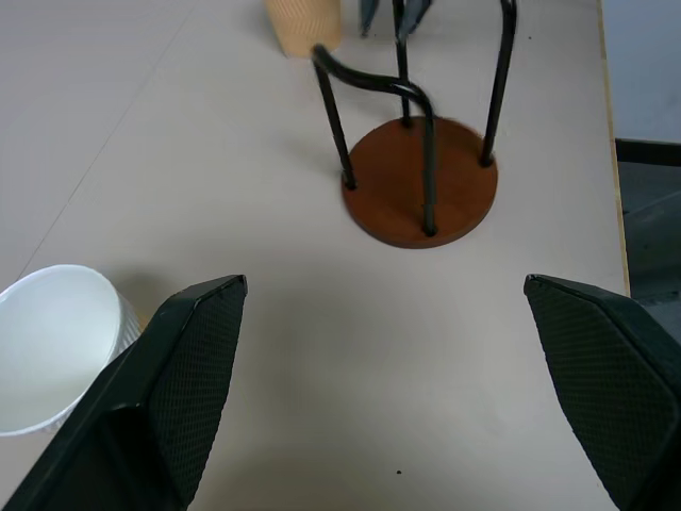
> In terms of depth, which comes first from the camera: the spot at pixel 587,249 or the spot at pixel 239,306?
the spot at pixel 239,306
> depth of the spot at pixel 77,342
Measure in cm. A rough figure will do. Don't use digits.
twenty-one centimetres
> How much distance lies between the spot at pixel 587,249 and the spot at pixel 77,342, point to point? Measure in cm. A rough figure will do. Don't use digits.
twenty-nine centimetres
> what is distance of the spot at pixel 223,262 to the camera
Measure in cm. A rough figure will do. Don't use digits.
twenty-nine centimetres
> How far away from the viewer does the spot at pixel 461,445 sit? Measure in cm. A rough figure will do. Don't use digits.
twenty-two centimetres
